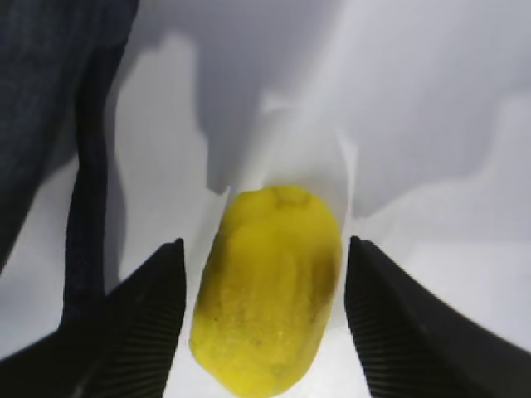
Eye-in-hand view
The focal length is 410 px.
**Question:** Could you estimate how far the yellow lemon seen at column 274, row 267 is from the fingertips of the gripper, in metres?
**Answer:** 0.006 m

